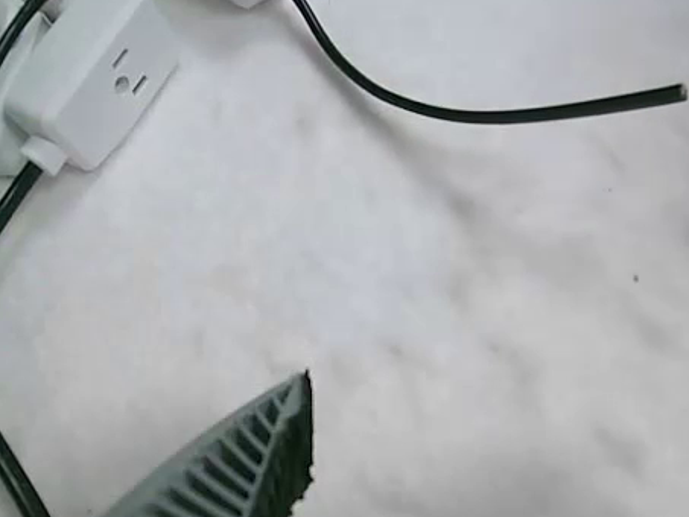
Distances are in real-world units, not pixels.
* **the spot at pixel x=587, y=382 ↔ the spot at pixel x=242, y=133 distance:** 11.4 centimetres
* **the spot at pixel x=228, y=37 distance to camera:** 20.7 centimetres
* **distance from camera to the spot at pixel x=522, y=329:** 17.1 centimetres
